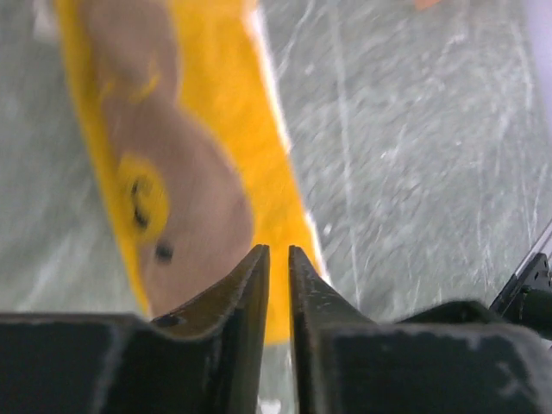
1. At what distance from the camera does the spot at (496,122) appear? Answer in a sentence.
The distance between the lens and the spot at (496,122) is 18.5 in.
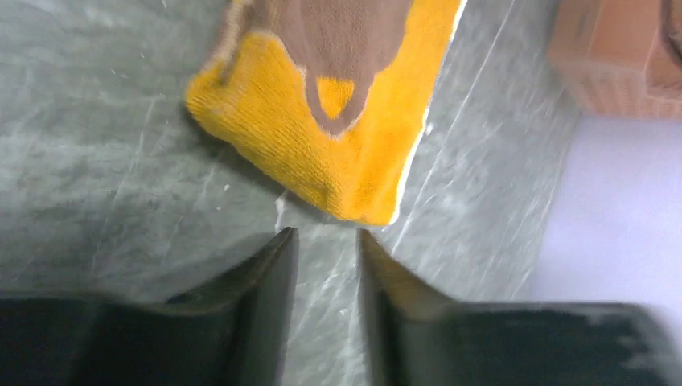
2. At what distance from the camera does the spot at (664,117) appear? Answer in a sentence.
The distance between the lens and the spot at (664,117) is 21.1 in.
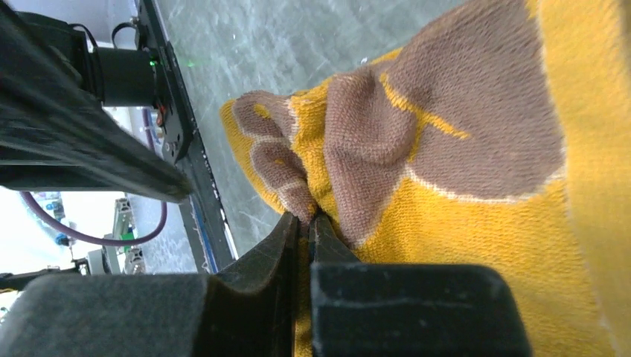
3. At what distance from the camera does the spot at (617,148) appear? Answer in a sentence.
The distance between the lens and the spot at (617,148) is 2.9 in.
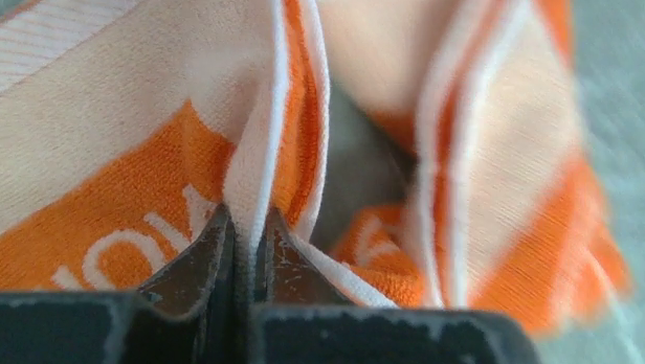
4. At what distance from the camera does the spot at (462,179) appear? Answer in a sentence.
The distance between the lens and the spot at (462,179) is 7.4 in.
